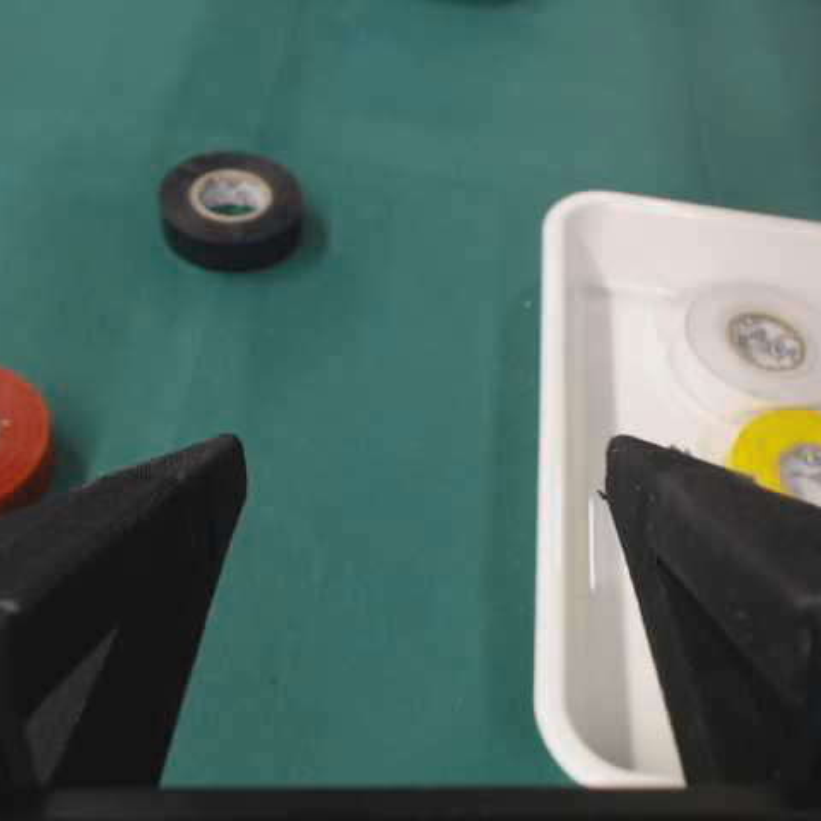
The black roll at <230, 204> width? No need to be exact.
approx. 63 mm
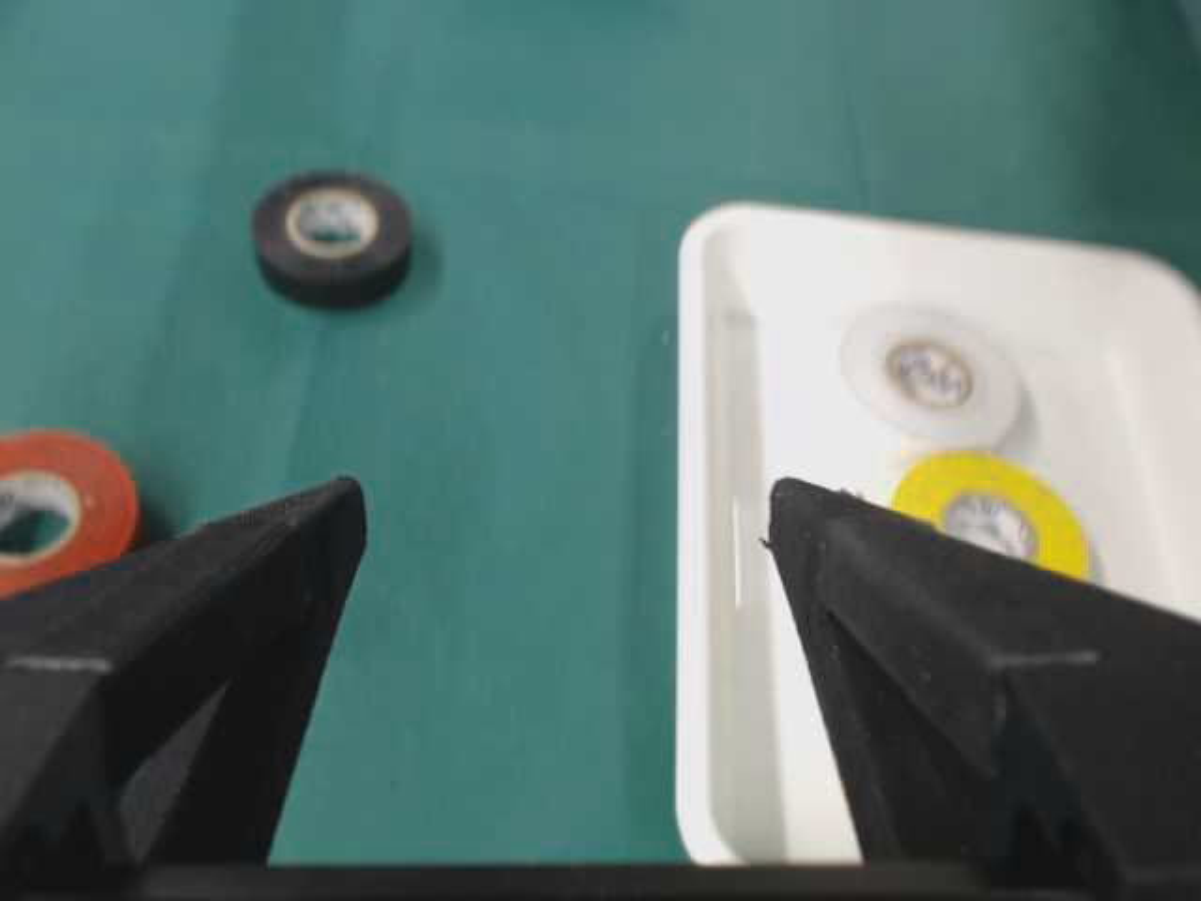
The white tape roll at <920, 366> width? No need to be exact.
approx. 79 mm
